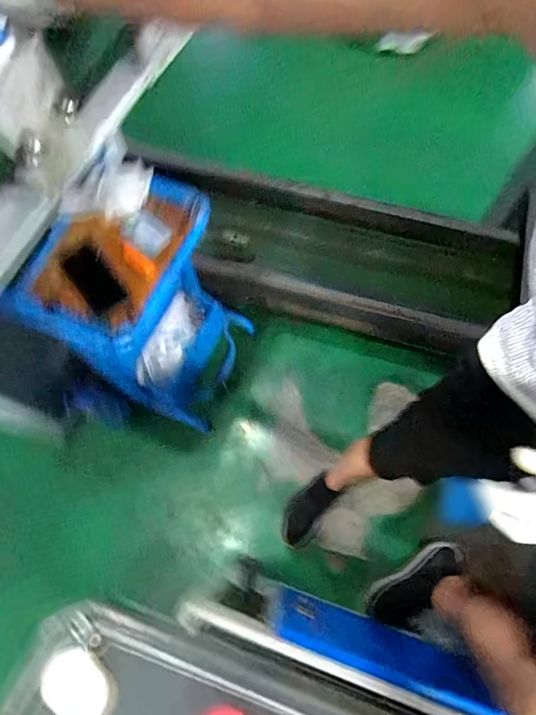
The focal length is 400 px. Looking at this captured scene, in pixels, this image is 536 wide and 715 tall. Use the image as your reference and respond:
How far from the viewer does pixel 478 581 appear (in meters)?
0.740

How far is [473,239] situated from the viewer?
1.218 meters

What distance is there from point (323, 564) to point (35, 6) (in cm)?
123.4

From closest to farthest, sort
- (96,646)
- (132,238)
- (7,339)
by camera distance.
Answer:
(96,646)
(132,238)
(7,339)

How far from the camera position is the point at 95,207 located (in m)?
0.812

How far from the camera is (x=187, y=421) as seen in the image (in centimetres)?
124.4

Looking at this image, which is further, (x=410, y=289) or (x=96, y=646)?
(x=410, y=289)

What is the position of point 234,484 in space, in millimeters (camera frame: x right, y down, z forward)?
(-102, 387, 1223)

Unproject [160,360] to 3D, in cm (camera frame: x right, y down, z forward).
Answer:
(-32.0, 0.9, 120.1)

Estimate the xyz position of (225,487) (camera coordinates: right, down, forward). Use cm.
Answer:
(-13.0, 39.6, 121.8)

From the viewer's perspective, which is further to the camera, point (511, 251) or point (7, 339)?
point (511, 251)

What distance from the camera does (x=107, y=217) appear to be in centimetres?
80.0

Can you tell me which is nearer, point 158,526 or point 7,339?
point 7,339

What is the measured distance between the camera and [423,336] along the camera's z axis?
126.9cm

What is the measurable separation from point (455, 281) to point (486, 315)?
144mm

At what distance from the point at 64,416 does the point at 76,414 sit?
0.033 metres

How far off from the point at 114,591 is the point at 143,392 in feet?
1.781

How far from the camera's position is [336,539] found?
3.731ft

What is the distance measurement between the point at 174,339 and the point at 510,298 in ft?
3.376

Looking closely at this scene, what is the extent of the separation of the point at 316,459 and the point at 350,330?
43.4cm

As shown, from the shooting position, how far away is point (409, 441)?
828 millimetres

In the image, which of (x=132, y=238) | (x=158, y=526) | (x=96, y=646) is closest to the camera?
(x=96, y=646)

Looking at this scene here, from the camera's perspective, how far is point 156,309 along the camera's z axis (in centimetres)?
116.1
